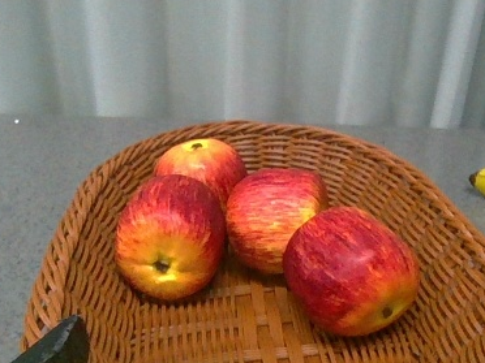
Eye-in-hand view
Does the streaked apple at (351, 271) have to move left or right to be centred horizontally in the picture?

left

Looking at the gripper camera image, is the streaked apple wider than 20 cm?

no

